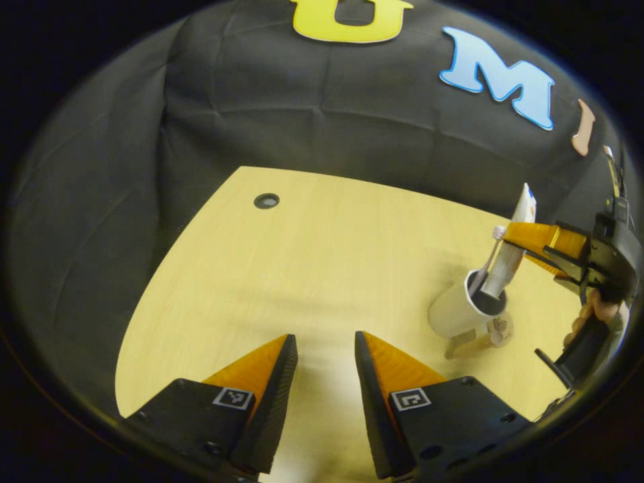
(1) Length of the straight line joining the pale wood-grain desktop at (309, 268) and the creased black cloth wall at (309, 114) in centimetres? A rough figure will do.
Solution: 45
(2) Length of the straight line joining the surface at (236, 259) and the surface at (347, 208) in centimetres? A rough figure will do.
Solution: 28
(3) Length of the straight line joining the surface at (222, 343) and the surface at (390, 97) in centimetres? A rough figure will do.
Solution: 68
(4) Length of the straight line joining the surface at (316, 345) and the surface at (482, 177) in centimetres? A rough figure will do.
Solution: 69
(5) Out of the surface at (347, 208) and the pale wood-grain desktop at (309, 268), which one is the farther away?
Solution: surface at (347, 208)
